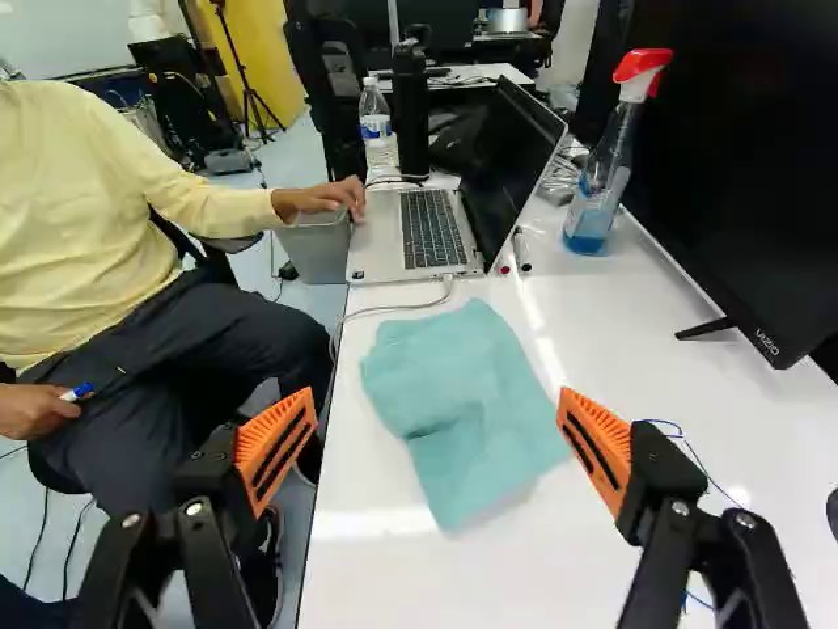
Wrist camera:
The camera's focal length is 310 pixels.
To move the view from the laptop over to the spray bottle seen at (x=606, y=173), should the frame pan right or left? right
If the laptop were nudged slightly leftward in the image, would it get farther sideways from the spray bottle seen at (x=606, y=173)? yes
